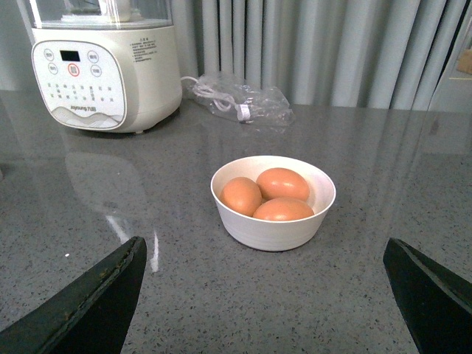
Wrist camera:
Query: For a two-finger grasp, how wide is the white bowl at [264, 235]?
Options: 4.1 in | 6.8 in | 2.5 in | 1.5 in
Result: 4.1 in
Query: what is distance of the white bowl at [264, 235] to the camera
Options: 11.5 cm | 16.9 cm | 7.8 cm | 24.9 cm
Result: 24.9 cm
